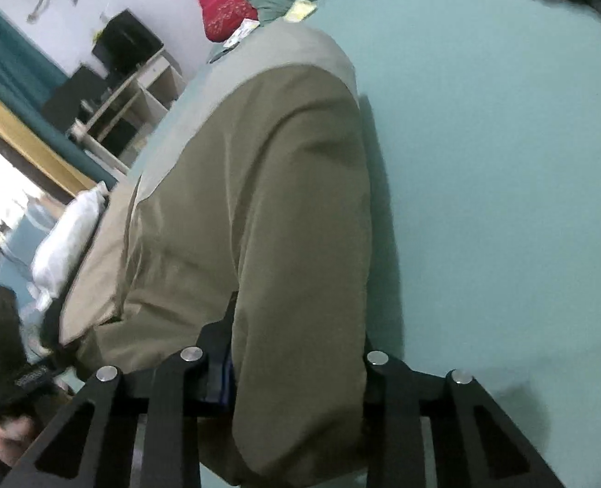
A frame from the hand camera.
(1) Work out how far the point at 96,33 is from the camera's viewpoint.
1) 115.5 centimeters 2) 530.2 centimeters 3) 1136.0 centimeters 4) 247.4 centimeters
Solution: 1) 115.5 centimeters
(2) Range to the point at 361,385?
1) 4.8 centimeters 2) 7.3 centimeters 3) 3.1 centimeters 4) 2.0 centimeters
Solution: 2) 7.3 centimeters
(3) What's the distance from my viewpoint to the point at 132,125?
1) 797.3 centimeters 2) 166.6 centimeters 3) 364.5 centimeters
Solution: 2) 166.6 centimeters
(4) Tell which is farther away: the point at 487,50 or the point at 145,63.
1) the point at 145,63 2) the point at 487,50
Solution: 1) the point at 145,63
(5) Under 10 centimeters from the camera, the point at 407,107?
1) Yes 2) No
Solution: 2) No
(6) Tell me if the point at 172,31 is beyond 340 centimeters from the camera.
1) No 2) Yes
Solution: 1) No
